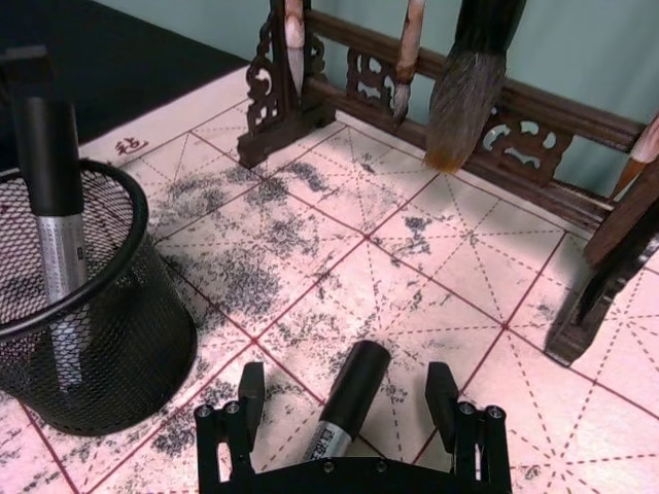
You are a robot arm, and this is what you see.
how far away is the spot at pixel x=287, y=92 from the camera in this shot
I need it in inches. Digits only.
12.0
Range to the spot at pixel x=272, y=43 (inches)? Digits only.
10.9
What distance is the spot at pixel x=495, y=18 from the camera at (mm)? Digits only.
165
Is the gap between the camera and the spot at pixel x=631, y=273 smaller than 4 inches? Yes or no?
no
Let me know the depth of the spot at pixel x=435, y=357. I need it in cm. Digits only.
21.6
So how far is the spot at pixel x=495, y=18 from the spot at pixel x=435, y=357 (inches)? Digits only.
6.4
